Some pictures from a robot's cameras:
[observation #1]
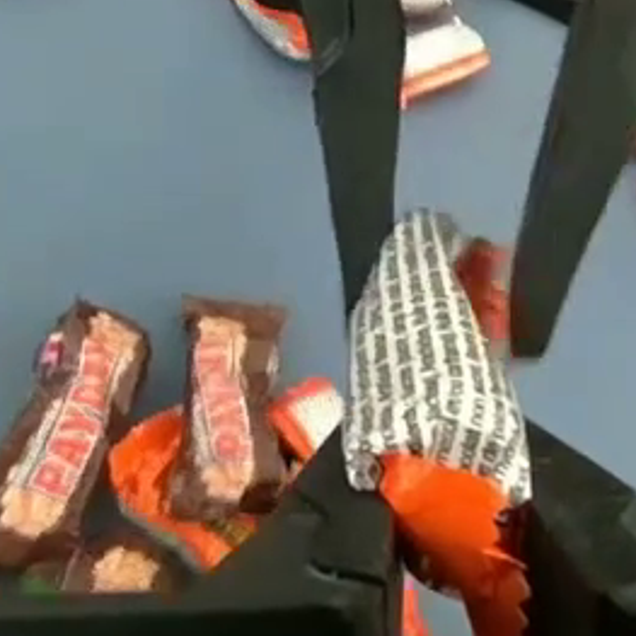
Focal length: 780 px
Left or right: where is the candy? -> left
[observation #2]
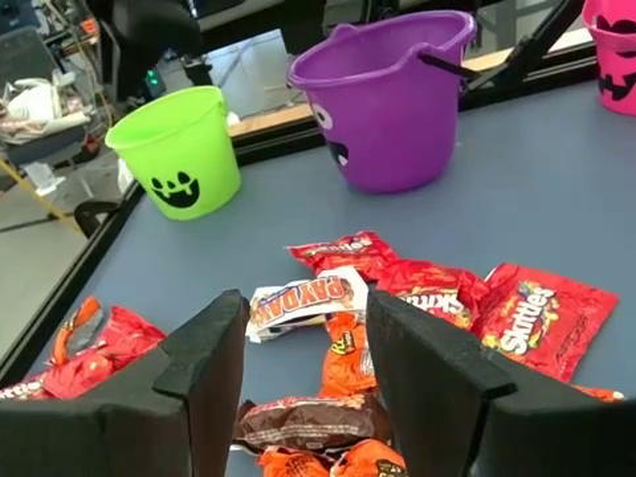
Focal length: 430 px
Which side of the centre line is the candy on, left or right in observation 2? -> right
